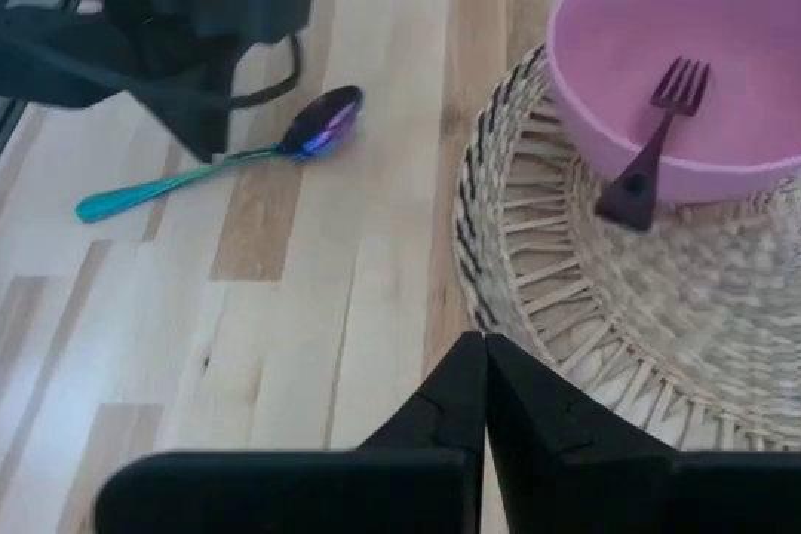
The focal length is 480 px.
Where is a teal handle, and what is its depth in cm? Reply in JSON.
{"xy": [103, 205], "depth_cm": 31.8}
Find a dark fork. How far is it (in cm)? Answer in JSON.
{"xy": [626, 202], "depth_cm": 16.1}
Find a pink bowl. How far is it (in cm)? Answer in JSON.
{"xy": [795, 52], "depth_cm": 25.3}
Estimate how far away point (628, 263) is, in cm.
26.3
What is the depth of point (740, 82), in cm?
27.6
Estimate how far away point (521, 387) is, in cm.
7.7
